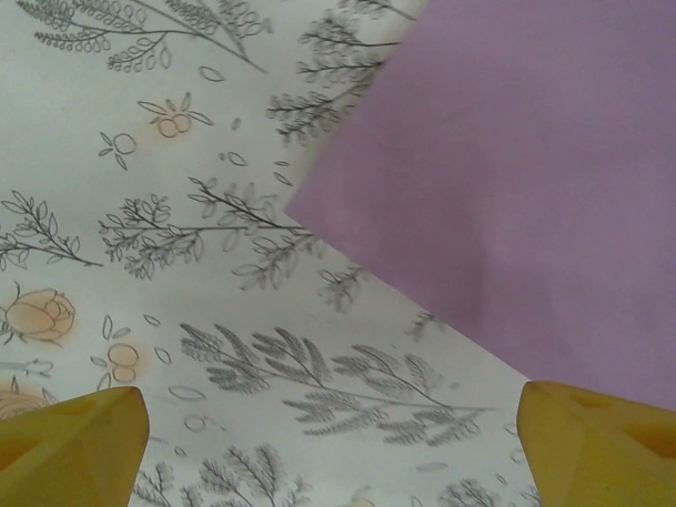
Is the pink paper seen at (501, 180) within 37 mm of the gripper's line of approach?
No.
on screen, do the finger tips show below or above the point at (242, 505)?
Above.
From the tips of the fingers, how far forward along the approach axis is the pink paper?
59 mm.
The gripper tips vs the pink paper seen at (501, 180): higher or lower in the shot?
Lower.
